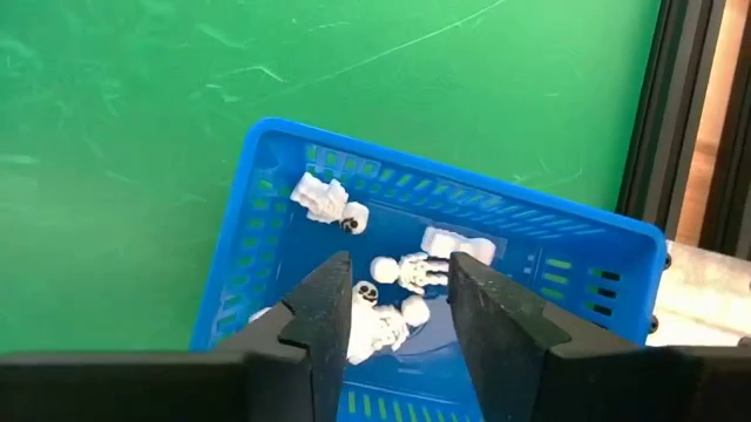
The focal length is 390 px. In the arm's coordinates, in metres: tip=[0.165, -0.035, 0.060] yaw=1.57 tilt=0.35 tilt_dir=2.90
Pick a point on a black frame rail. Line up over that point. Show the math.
Black frame rail: at (651, 117)
Spot straight below the gripper: (385, 246)
Offset right in the image ≈ 0.137 m
Offset up in the image ≈ 0.064 m
Image right, in the arm's axes = (cos(yaw), sin(yaw)) = (cos(1.57), sin(1.57)) = (0.001, 1.000)
Image up, in the arm's axes = (-sin(yaw), cos(yaw)) = (-1.000, 0.001)
Move = offset right × image right + offset up × image up = 0.137 × (0.001, 1.000) + 0.064 × (-1.000, 0.001) = (-0.064, 0.137) m
New position = tip + move = (0.165, -0.035) + (-0.064, 0.137) = (0.101, 0.102) m
Length of the move = √((-0.064)² + 0.137²) = 0.151 m
Lined up already (within 0.02 m)? 0.151 ≥ 0.02, so no
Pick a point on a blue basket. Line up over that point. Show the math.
Blue basket: at (282, 152)
Spot straight below the gripper: (385, 246)
Offset right in the image ≈ -0.041 m
Offset up in the image ≈ 0.038 m
Image right, in the arm's axes = (cos(yaw), sin(yaw)) = (cos(1.57), sin(1.57)) = (0.001, 1.000)
Image up, in the arm's axes = (-sin(yaw), cos(yaw)) = (-1.000, 0.001)
Move = offset right × image right + offset up × image up = -0.041 × (0.001, 1.000) + 0.038 × (-1.000, 0.001) = (-0.038, -0.041) m
New position = tip + move = (0.165, -0.035) + (-0.038, -0.041) = (0.127, -0.076) m
Length of the move = √((-0.038)² + (-0.041)²) = 0.056 m
Lined up already (within 0.02 m)? 0.056 ≥ 0.02, so no
